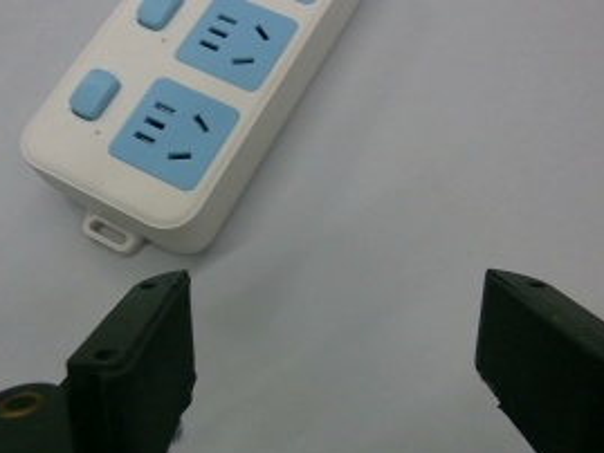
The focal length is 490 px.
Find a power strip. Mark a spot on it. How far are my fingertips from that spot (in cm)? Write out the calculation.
Where the fingertips would meet: pixel (338, 301), depth ≈ 11.4 cm
Power strip: pixel (151, 128), depth ≈ 16.4 cm
Ahead = object depth - fingertip depth = 16.4 - 11.4 = 5.0 cm
Right of the fingertips ≈ -5.8 cm
Down from the fingertips ≈ -5.5 cm
Straight-line distance = √(ahead² + right² + down²) = √(5.0² + (-5.8)² + (-5.5)²) = 9.4 cm
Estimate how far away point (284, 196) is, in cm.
18.8
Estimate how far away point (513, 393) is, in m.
0.090
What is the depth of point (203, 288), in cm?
17.9
